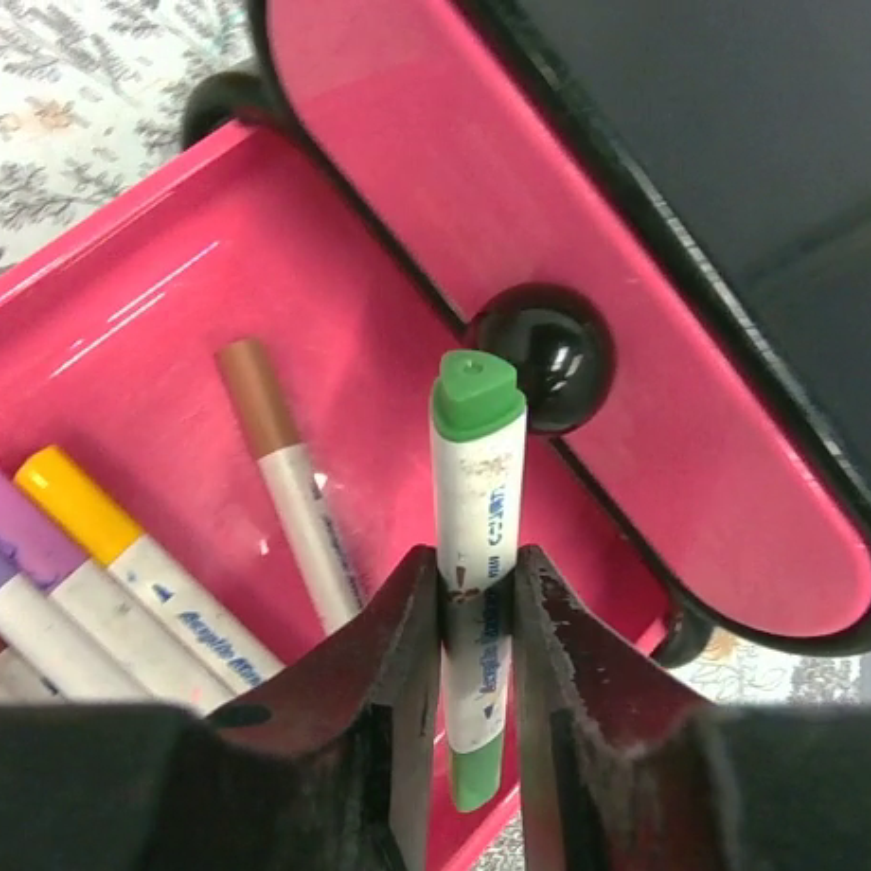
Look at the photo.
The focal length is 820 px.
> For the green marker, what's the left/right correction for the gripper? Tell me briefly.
0.1 cm to the right, roughly.
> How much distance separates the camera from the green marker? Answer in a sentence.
It's roughly 10.6 cm from the lens.
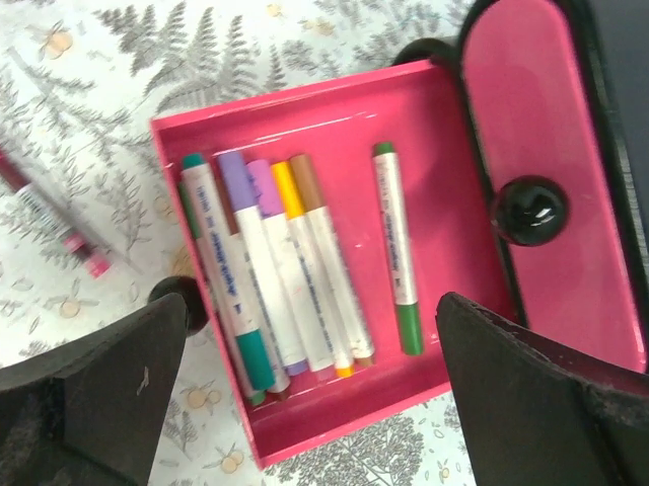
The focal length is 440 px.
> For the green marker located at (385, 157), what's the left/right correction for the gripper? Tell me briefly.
4.1 cm to the right, roughly.
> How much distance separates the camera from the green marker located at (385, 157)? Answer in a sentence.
It's roughly 24.4 cm from the lens.
